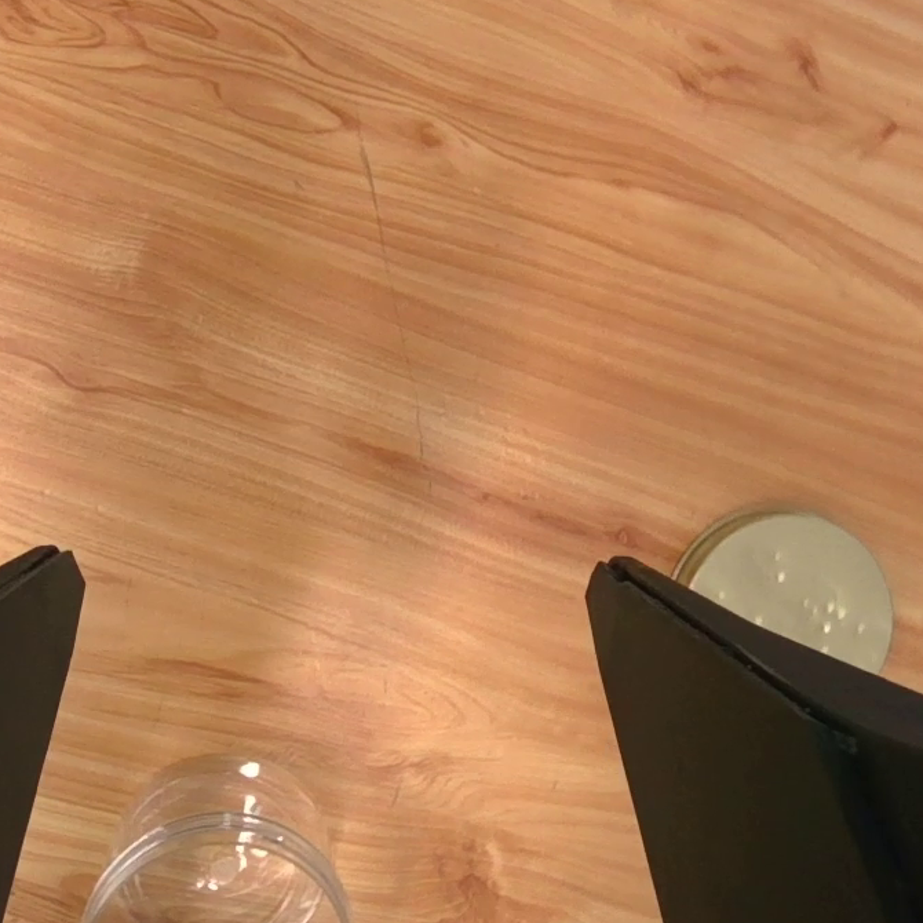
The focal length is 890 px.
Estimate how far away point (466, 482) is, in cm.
32.1
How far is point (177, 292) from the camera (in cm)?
30.8
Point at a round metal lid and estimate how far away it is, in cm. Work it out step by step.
Pixel: (777, 565)
Edges: (705, 534), (892, 615)
Apparent size = √((892 − 705)² + (615 − 534)²) = 204 px
True size ≈ 7.7 cm
Depth = focal length × true size ÷ apparent size = 890 × 7.7 ÷ 204 = 33.6 cm
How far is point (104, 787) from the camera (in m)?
0.319
